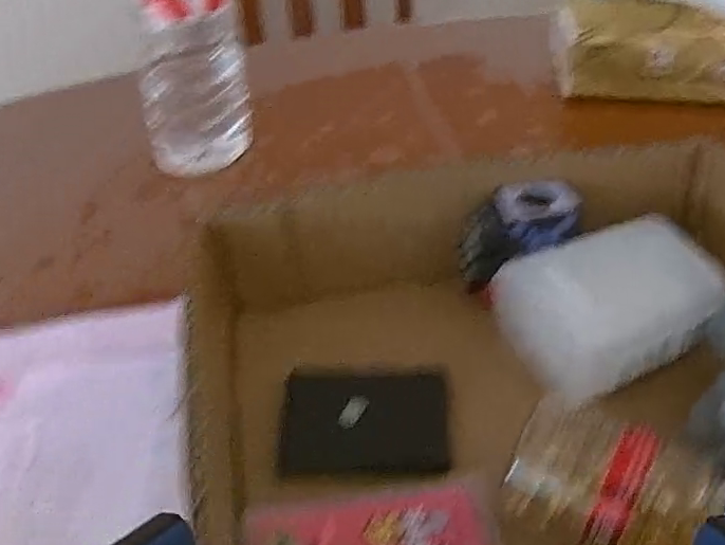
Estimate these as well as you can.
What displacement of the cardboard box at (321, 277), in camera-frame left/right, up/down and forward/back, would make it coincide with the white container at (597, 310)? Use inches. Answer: 4.6 right, 0.7 down, 2.2 back
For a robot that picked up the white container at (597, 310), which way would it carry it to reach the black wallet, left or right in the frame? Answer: left
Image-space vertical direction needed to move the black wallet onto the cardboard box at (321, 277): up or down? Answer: up
